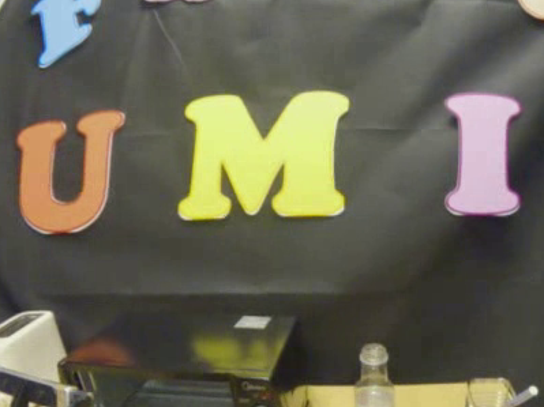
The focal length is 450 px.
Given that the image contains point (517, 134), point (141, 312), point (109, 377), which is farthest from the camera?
point (141, 312)

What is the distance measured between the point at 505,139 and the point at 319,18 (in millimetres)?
526

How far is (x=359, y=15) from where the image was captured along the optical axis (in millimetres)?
915

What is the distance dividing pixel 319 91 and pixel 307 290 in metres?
0.48

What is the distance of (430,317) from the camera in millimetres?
825

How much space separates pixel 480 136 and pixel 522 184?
5.80 inches

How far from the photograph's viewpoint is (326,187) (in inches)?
35.20

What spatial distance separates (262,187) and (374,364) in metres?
0.50

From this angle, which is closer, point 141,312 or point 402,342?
point 402,342

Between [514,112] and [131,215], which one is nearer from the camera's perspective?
[514,112]

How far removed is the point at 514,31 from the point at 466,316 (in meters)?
0.76

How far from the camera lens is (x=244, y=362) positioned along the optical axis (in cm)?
51.7

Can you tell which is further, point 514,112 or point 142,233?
point 142,233

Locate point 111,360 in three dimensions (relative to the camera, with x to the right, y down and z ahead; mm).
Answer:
(-246, 222, 557)

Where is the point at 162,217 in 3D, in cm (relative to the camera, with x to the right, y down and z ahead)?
(-24.7, 2.2, 96.2)

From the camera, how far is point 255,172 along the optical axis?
3.054 feet

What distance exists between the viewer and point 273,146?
36.47 inches

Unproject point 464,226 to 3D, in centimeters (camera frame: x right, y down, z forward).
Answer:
(38.8, 4.7, 82.4)

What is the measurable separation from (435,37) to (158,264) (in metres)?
0.82

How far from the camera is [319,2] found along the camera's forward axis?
0.94 m

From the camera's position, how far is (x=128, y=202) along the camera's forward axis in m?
0.98

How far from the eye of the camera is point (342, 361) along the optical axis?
2.805ft

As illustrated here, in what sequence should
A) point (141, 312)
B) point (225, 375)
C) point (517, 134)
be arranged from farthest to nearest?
point (141, 312)
point (517, 134)
point (225, 375)
